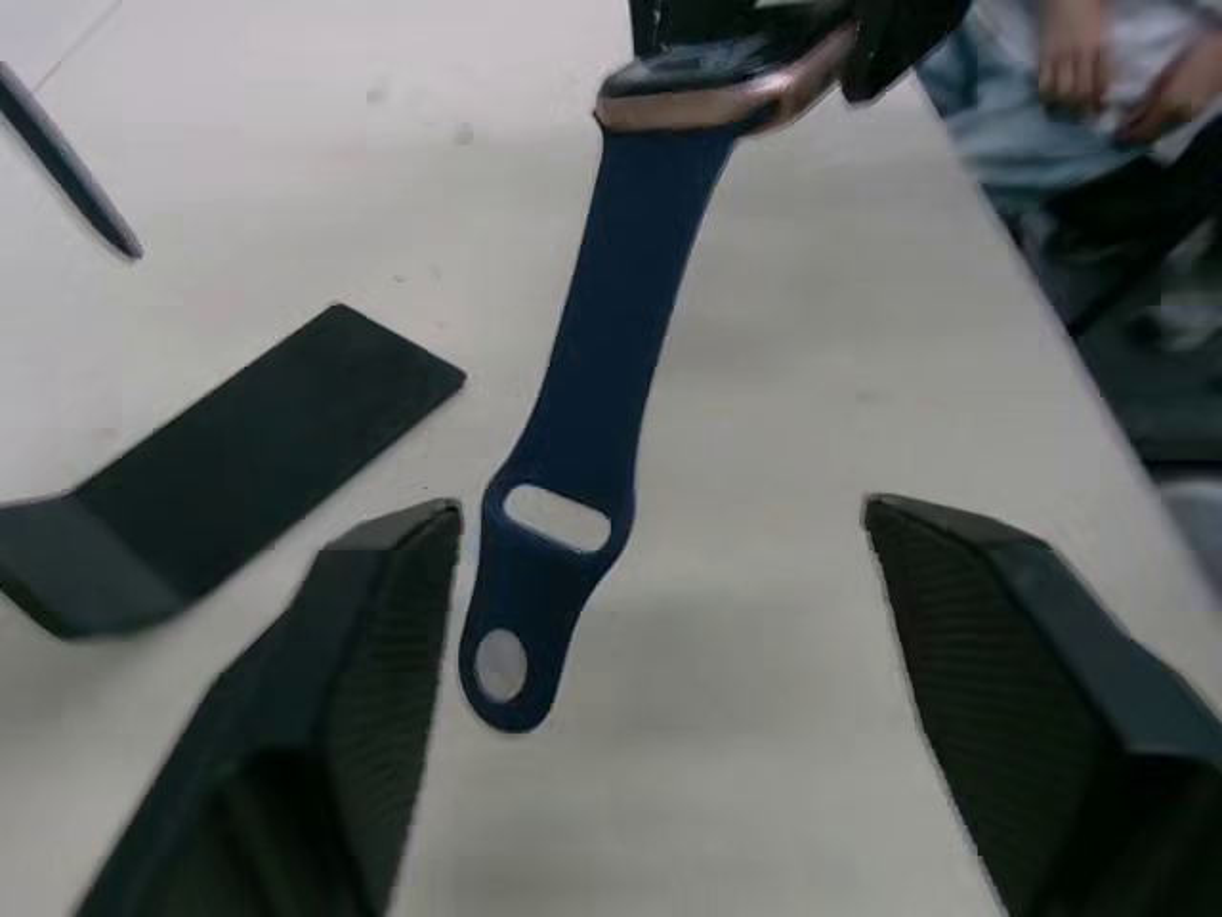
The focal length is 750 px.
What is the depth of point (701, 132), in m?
0.104
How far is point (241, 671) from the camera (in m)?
0.064
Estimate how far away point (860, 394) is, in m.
0.217
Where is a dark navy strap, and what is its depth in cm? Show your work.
Pixel: (575, 449)
Edges: (496, 726), (667, 135)
Span in pixels = sqrt((667 - 496)^2 + (726 - 135)^2) = 615 px
Real span: about 8.8 cm
Distance = focal length * real span / span in pixels = 750 * 8.8 / 615 = 10.7 cm
